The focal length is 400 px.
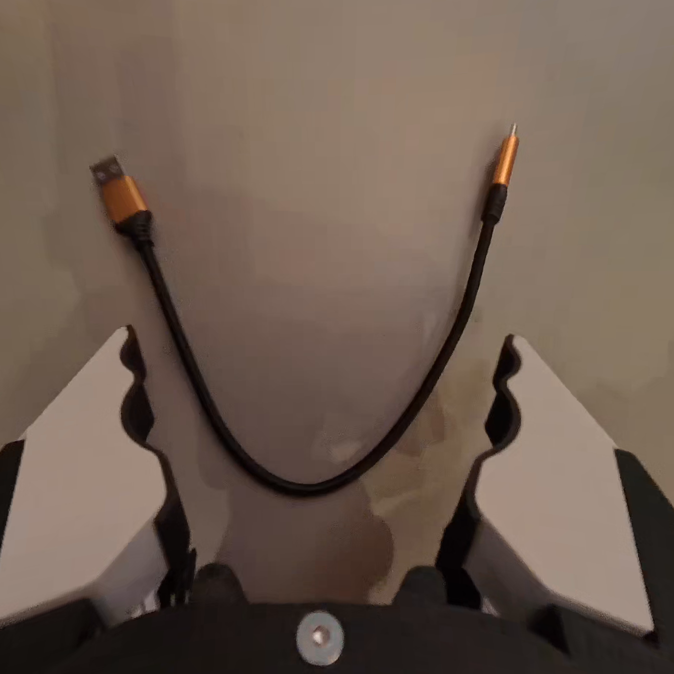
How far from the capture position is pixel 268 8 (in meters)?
0.178

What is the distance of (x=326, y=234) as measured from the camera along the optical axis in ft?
0.540

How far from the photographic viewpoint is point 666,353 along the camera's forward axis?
0.165 meters

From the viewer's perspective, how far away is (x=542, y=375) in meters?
0.106

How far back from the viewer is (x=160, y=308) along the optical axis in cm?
15.6

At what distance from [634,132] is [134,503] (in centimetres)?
22.2

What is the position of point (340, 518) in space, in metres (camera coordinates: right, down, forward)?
(0.001, 0.070, 0.148)

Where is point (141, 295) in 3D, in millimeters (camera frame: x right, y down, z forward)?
(-78, -15, 156)

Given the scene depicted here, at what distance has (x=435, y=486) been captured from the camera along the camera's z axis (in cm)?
15.2

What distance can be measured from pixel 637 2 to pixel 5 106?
26.6cm

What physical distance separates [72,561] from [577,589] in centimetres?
7.5

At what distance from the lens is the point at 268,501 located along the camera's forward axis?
14.7 cm

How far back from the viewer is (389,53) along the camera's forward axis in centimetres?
17.8

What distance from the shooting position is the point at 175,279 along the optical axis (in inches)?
6.22

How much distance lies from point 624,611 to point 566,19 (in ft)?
0.723

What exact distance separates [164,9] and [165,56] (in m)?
0.021

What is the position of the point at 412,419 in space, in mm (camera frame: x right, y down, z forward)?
(28, 32, 151)

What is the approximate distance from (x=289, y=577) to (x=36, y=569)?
0.107 meters
